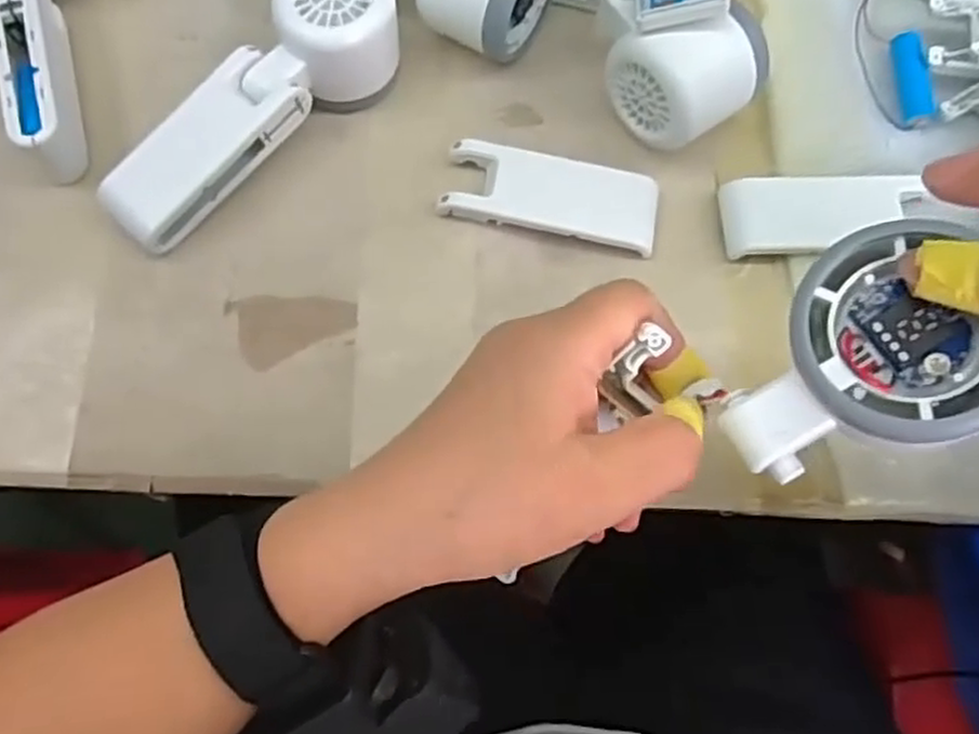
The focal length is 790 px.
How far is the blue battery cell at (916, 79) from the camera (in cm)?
40.5
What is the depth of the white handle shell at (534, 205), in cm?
38.1
